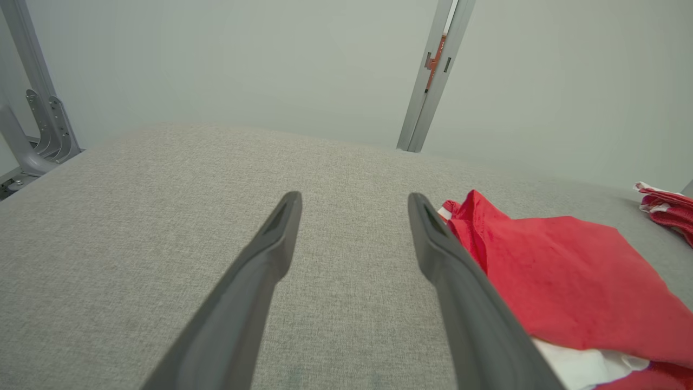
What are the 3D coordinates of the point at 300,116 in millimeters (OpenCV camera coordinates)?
(-126, -193, 725)

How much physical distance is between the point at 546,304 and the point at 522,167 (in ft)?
2.430

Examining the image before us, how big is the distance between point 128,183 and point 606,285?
1.466 ft

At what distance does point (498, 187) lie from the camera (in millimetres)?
388

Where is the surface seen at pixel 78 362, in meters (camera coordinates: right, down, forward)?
(-0.156, 0.103, 0.141)

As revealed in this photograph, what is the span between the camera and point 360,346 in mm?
175

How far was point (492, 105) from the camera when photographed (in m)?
0.701

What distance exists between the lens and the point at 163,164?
30.6 centimetres

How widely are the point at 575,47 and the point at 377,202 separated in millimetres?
713

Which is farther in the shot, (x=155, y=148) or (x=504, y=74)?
(x=504, y=74)

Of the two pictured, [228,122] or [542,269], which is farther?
[228,122]

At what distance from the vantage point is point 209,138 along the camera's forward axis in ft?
1.245

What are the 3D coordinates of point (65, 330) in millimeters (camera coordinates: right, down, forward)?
(-176, 90, 152)

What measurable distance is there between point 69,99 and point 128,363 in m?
0.923

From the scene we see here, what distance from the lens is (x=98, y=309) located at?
0.166 metres

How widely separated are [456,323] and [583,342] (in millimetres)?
195

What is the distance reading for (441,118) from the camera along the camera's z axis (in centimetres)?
72.4

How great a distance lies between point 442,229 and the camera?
0.085 metres

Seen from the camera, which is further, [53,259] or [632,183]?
[632,183]

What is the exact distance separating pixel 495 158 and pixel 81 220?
0.893 metres

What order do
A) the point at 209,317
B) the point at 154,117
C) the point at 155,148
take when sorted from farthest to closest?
the point at 154,117, the point at 155,148, the point at 209,317

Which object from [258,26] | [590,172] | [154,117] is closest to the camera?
[258,26]

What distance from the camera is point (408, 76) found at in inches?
26.17
